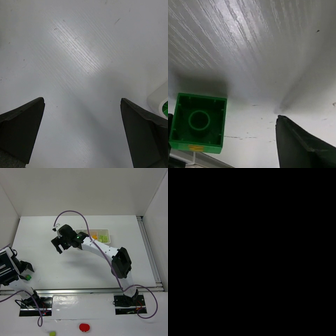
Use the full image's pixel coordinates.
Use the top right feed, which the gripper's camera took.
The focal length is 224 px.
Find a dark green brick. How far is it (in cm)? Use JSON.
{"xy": [198, 122], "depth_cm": 13.5}
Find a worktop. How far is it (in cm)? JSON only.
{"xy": [276, 24], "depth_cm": 8.3}
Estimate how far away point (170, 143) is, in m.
0.13
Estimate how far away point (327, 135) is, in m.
0.19
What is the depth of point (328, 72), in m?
0.11
